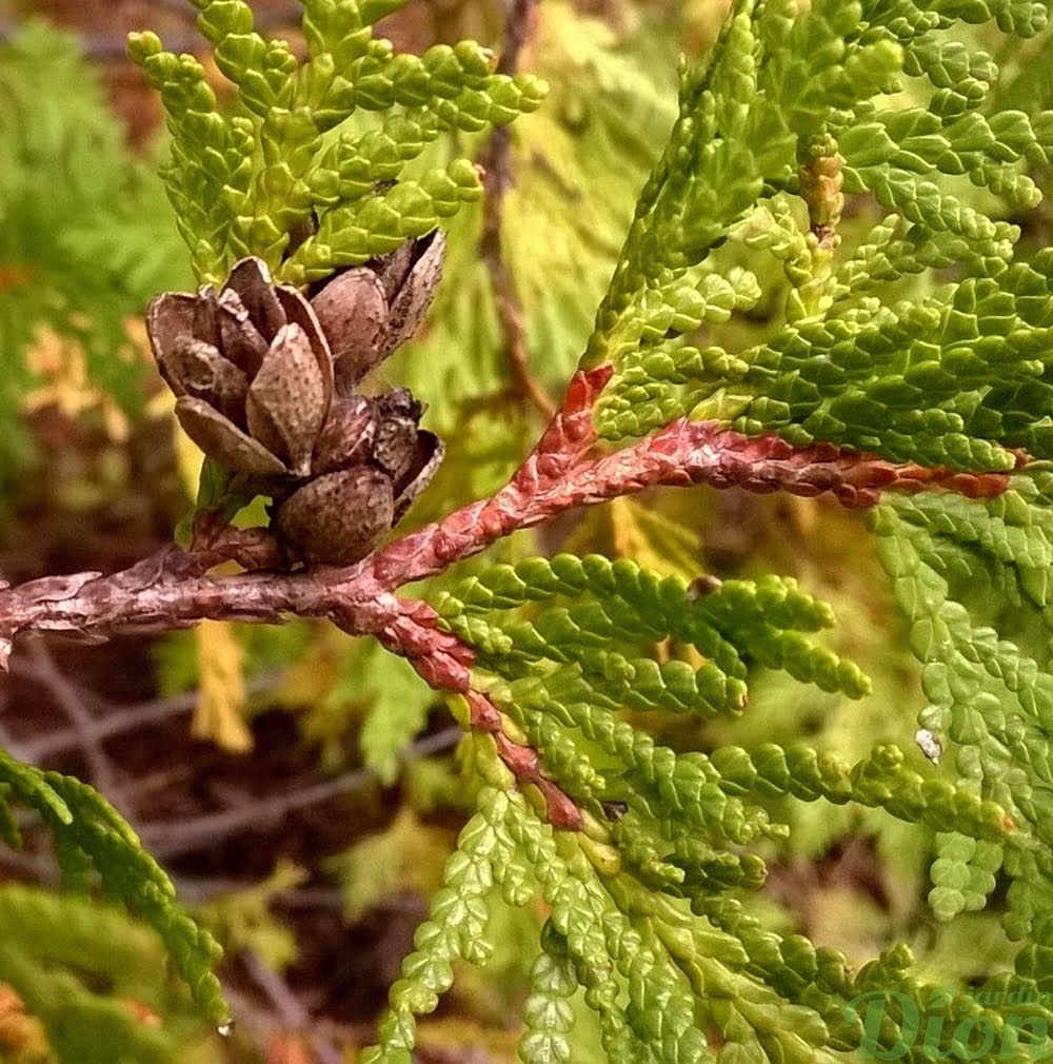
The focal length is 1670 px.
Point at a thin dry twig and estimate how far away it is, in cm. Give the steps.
Pixel: (277, 804)
Edge pixels: (152, 848), (461, 736)
Apparent span = √((461 - 152)² + (848 - 736)²) = 329 px
Real span ≈ 2.4 cm
Depth = focal length · real span / apparent span = 1670 · 2.4 / 329 = 12.2 cm
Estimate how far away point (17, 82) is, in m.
0.11
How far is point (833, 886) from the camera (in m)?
0.13
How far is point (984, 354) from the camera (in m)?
0.06
